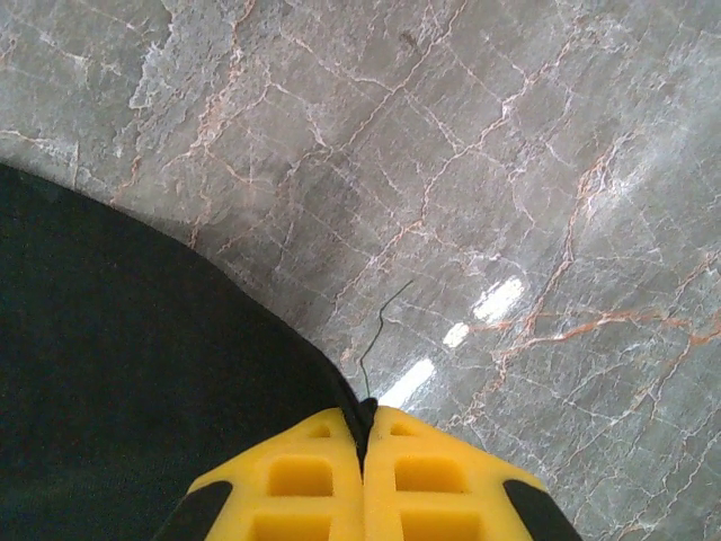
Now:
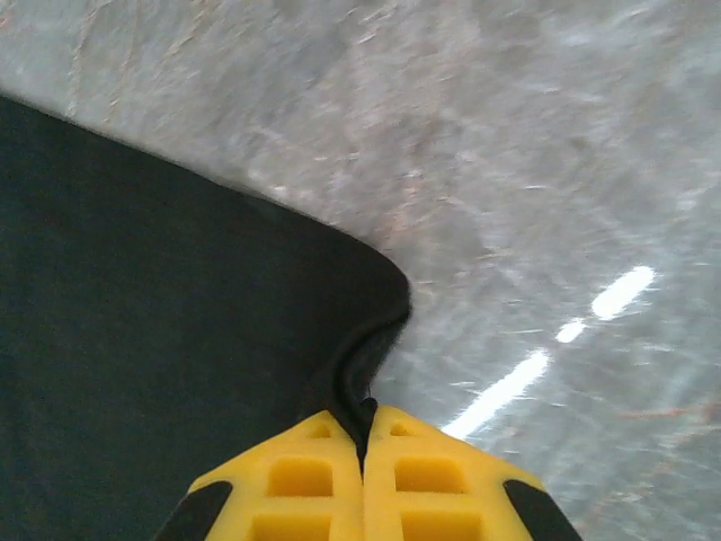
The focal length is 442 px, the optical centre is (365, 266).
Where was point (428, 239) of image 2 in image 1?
[254, 130]
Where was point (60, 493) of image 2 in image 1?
out of view
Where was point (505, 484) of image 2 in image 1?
on the gripper
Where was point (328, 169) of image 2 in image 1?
[139, 41]
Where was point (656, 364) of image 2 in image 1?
[486, 274]
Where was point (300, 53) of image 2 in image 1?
out of view
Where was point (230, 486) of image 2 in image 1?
on the gripper
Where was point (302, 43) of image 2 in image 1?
out of view
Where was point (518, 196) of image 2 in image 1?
[348, 89]
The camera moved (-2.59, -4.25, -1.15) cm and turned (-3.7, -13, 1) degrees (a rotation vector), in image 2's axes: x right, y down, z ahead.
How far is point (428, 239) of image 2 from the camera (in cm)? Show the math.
In image 1: (254, 130)
Lens distortion: small
Corrected for the turn = (254, 130) rotated by (3.7, 13, -1) degrees = (353, 104)
Parallax in y = 104 − 239 = -135 px
Pixels from centre = 104 − 266 = -162 px
Depth = (focal length × move down − pixels from centre × move ahead) ÷ parallax = (442 × (-4.25) − (-162) × (-1.15)) ÷ (-135) = (-1878.5 − 186.3) ÷ (-135) = -2064.8 ÷ (-135) = 15.3 cm
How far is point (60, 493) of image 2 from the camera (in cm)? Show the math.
In image 1: out of view, so can't triangulate
Depth ≈ 18.4 cm
